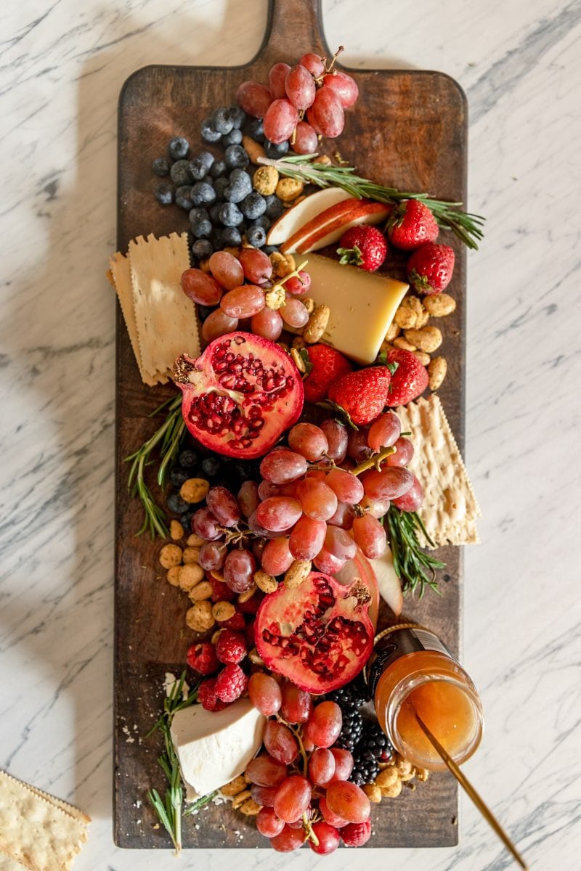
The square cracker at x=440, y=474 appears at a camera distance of 27 inches.
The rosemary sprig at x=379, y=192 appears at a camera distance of 26 inches.
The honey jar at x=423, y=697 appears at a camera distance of 25 inches.
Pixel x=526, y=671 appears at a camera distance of 28 inches.
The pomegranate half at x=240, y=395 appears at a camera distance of 25 inches.
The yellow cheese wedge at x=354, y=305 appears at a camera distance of 26 inches.
